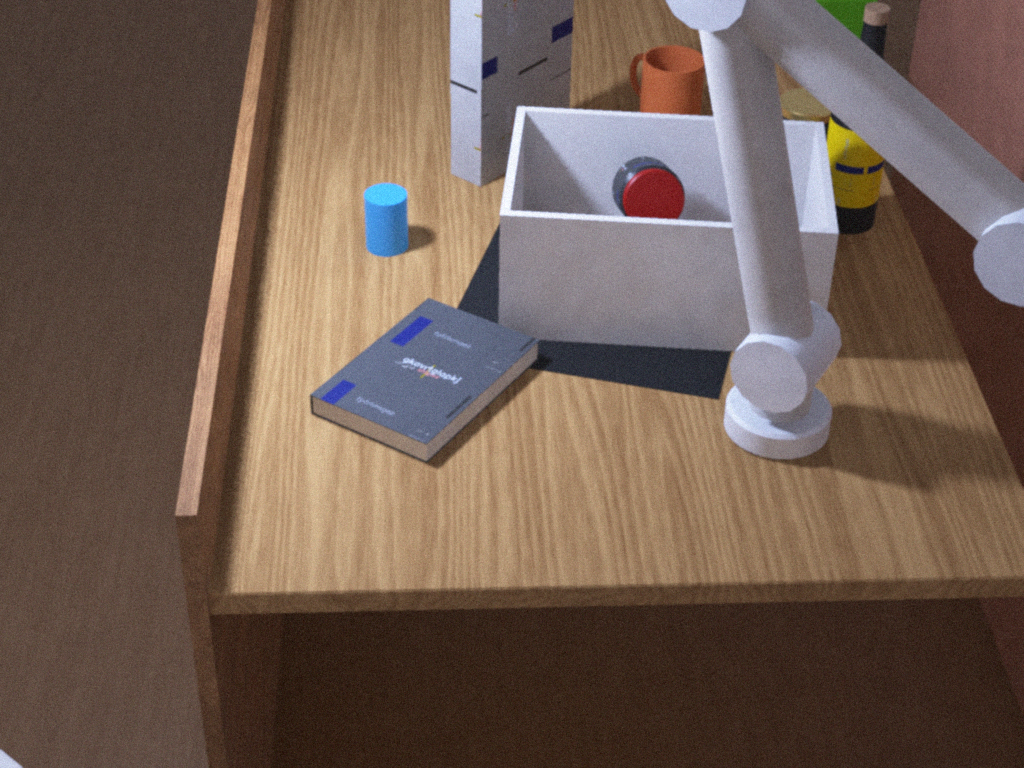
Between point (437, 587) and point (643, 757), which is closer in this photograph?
point (437, 587)

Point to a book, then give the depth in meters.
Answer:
(425,379), 1.952 meters

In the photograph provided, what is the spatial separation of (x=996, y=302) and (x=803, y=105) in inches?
17.49

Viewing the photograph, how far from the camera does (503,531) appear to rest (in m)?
1.792

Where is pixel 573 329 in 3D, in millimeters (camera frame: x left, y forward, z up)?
(-73, 2050, 64)

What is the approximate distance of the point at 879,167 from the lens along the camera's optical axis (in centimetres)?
221.8

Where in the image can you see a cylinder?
[386, 219]

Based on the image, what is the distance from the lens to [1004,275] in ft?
5.366

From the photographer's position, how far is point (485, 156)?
91.55 inches

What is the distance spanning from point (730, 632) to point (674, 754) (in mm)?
255

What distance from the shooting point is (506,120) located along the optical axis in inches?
91.72

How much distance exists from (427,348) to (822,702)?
0.856 metres

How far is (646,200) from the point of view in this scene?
207.7cm

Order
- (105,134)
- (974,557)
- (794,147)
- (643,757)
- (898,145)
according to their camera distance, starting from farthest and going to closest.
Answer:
(105,134) → (643,757) → (794,147) → (974,557) → (898,145)

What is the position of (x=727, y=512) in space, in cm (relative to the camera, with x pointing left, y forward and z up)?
(-22.6, 182.1, -13.5)

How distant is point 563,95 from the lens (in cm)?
241.3

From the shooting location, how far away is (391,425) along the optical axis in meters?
1.885

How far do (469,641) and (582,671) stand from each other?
173mm

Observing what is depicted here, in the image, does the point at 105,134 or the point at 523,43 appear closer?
the point at 523,43
